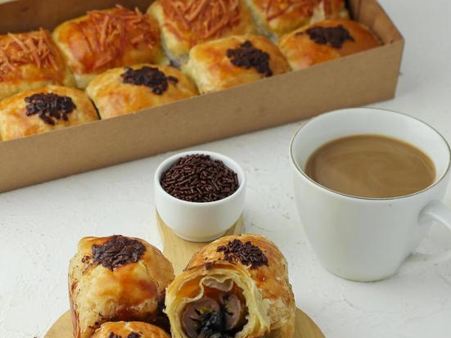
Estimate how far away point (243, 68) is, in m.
0.867
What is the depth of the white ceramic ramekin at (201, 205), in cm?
74.5
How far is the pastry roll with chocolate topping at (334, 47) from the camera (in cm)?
88.6
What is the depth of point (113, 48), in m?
0.892
